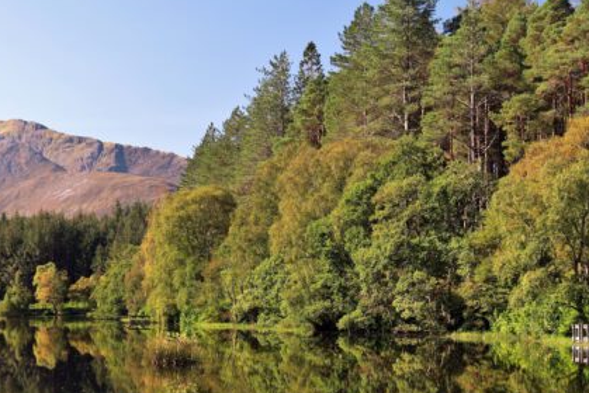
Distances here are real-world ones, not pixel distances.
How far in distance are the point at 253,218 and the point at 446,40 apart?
76.0 feet

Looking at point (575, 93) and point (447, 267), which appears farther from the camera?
point (575, 93)

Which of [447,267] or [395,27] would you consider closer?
[447,267]

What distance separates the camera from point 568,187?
167ft

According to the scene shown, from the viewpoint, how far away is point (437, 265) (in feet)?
191

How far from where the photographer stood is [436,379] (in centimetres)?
2964

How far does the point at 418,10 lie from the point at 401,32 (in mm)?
2803

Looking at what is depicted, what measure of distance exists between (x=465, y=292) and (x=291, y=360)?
68.3 ft

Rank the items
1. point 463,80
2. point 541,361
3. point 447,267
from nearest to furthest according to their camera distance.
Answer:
point 541,361, point 447,267, point 463,80

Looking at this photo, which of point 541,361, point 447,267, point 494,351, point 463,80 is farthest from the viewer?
point 463,80

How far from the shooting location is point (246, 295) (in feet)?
227

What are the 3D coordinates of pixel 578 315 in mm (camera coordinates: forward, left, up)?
(50173, -17235, -7383)

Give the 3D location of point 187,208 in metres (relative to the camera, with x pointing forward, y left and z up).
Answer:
(79.93, 10.63, -1.31)

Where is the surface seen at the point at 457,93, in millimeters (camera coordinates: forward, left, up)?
(72795, -13886, 8581)

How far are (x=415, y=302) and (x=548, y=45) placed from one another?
32.2 meters

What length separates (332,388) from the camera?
27.2 metres

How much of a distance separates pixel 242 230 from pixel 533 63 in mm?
30372

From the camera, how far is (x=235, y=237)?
72.7 meters

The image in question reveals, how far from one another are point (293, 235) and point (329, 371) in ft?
103

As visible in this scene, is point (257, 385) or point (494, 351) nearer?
point (257, 385)

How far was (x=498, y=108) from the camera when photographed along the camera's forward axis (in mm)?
79231

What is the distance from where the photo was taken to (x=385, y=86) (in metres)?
79.5

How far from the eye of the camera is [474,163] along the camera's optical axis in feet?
238
